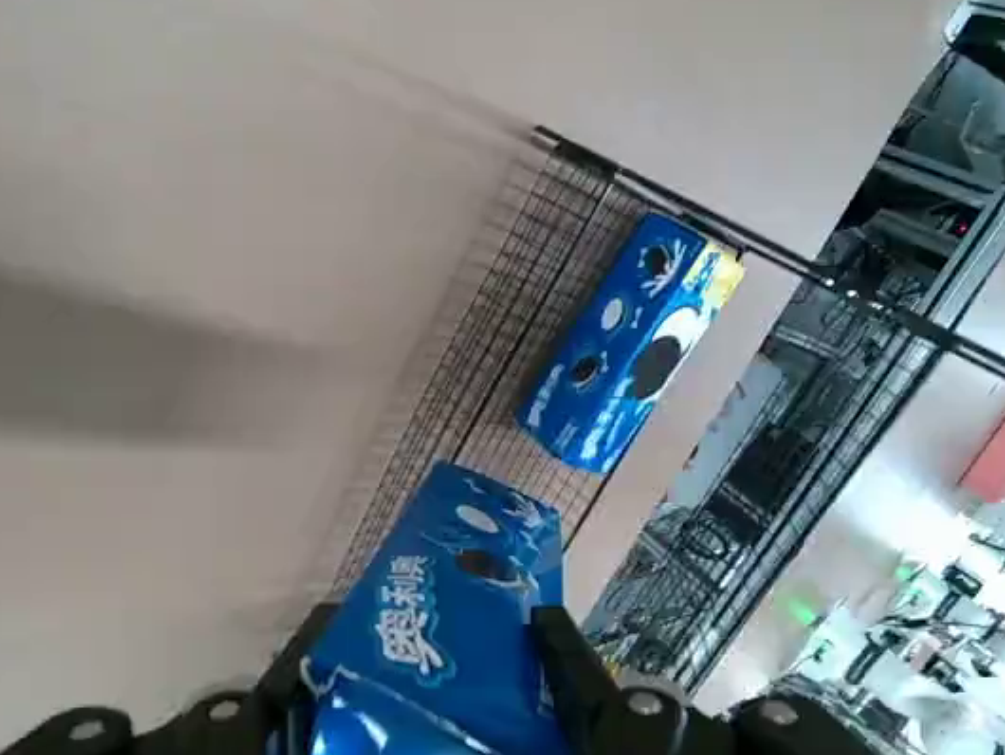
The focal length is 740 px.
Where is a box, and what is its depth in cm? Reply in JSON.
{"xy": [668, 281], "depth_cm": 46.9}
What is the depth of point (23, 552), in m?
0.346
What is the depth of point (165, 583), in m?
0.411
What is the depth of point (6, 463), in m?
0.318
